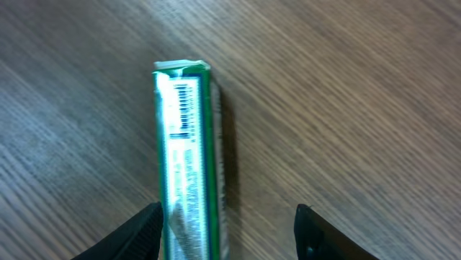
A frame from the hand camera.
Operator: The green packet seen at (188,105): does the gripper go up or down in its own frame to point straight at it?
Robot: up
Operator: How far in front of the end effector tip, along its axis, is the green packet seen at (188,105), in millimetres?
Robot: 20
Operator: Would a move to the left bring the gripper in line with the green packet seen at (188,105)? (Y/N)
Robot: Y
